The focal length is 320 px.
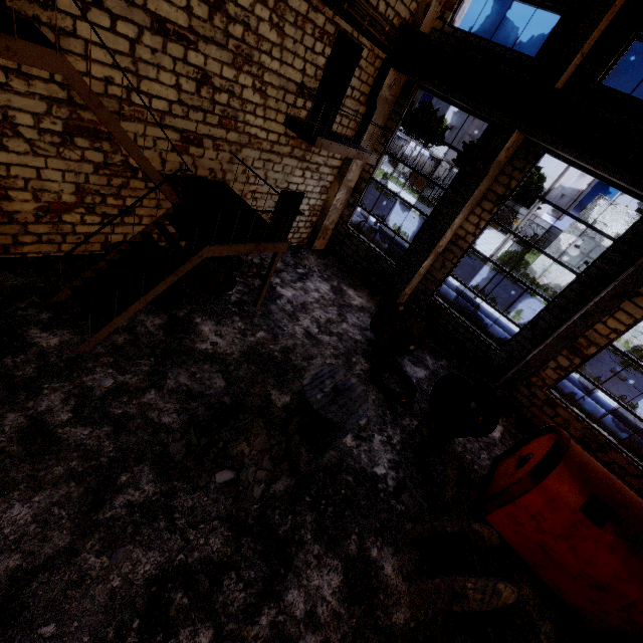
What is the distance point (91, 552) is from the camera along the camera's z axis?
13.3 feet

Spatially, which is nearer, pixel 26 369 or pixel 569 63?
pixel 26 369

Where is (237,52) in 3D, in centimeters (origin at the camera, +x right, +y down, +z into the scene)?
(-184, -591, 707)

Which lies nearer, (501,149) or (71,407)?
(71,407)

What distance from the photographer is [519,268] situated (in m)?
29.3

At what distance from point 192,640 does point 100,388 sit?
3932 mm

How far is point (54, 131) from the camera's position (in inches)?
234

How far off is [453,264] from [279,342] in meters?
6.42

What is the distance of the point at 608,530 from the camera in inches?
223

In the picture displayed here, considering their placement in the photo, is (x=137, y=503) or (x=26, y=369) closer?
(x=137, y=503)

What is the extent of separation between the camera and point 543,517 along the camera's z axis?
6.10 m

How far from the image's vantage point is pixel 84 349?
5.98 meters

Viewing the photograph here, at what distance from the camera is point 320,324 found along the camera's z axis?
983cm

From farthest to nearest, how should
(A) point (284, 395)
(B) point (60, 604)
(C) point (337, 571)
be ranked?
(A) point (284, 395)
(C) point (337, 571)
(B) point (60, 604)

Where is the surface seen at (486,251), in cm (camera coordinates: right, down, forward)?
(1579, -667, 3072)

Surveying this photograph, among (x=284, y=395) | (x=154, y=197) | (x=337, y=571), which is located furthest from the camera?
(x=154, y=197)

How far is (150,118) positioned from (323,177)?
606 cm

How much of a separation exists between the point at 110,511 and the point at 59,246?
238 inches

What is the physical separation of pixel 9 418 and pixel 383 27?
12231 mm

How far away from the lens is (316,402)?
6434mm

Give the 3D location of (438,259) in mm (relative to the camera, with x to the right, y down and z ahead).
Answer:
(3988, -2105, 10953)

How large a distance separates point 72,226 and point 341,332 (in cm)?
721

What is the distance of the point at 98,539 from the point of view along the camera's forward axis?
13.7 ft
